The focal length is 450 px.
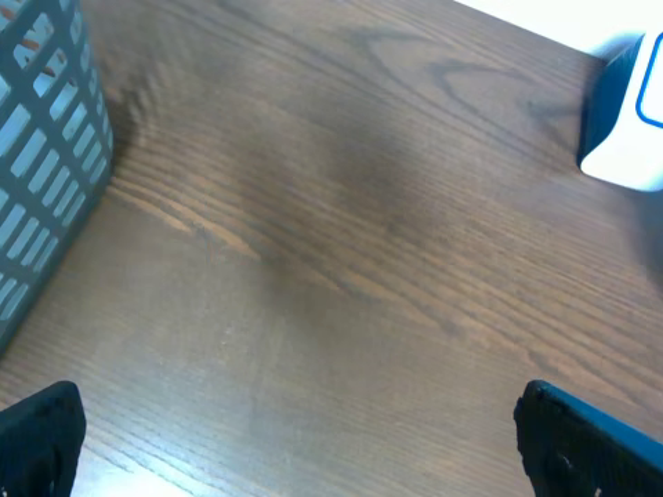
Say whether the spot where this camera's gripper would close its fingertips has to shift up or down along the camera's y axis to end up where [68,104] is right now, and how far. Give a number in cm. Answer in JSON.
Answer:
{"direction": "up", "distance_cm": 11.4}

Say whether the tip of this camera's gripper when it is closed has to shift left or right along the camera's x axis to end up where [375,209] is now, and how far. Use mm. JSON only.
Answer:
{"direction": "right", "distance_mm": 47}

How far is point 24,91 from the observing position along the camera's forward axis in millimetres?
195

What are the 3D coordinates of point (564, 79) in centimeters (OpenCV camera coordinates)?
(24.5, -17.9, 49.2)

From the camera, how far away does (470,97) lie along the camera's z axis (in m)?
0.464

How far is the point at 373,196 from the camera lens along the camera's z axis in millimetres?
411

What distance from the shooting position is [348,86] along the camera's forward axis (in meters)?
0.441

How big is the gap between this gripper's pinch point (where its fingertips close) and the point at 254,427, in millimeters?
268

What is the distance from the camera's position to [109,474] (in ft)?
1.016

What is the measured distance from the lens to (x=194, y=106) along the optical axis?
40.4cm

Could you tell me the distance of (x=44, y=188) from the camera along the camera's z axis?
0.250 m

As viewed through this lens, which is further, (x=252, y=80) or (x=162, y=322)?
(x=252, y=80)

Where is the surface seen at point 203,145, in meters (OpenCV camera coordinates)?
(-0.115, -0.092, 0.395)

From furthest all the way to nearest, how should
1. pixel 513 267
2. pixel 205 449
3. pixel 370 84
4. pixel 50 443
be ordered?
pixel 370 84 > pixel 513 267 > pixel 205 449 > pixel 50 443

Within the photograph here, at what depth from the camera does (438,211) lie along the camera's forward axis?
0.419 m

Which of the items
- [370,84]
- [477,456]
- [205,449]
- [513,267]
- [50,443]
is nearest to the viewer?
[50,443]

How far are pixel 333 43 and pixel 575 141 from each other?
0.264m

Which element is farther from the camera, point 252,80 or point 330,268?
point 252,80

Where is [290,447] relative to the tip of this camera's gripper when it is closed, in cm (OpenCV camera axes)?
(-2.3, 11.8, 24.3)

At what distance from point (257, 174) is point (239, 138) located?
0.039 meters

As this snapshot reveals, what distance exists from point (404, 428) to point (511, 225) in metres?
0.209

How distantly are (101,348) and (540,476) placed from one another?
32.9cm

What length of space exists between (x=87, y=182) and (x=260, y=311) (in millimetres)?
162

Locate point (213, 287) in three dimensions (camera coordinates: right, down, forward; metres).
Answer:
(-0.097, 0.032, 0.361)

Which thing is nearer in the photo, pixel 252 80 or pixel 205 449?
pixel 205 449

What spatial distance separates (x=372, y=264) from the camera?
0.392m

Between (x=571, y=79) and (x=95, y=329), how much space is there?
0.524 m
